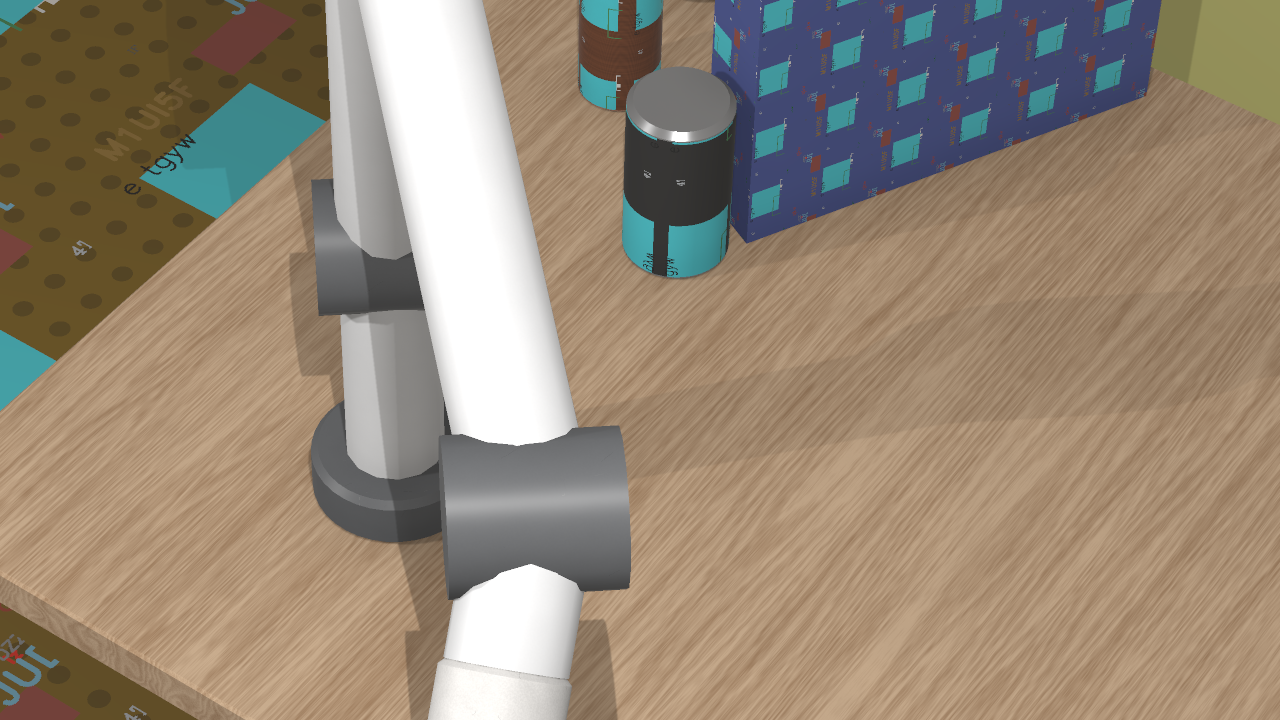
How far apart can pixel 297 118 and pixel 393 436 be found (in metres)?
1.367

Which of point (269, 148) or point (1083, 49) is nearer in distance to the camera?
point (1083, 49)

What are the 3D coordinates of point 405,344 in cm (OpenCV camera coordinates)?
(-12.9, -0.9, 205.5)

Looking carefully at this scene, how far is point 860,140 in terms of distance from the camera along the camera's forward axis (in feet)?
7.573

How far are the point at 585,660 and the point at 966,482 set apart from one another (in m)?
0.261

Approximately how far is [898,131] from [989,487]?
0.259 metres

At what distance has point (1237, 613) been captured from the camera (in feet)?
6.967

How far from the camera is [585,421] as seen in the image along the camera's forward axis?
2214 mm

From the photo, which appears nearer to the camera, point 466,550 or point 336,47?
point 466,550

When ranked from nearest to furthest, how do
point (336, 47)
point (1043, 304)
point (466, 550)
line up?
1. point (466, 550)
2. point (336, 47)
3. point (1043, 304)

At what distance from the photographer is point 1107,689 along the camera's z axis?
2.083m

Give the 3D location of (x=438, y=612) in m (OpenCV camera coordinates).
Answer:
(-0.113, 0.142, 2.110)

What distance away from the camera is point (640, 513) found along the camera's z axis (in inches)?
85.23

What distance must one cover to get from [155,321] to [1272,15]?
0.956 metres

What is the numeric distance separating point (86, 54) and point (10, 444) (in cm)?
134.9

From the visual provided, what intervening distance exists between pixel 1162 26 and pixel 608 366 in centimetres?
78.7

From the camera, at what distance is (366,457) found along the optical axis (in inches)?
83.68

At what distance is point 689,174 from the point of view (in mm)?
2231

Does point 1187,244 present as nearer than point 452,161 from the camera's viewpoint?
No

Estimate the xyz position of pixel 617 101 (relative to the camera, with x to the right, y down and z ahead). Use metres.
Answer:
(-0.014, -0.165, 2.390)

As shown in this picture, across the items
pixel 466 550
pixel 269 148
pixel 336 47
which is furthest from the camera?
pixel 269 148

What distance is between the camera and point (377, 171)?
1941 mm

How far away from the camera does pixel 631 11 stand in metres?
2.337
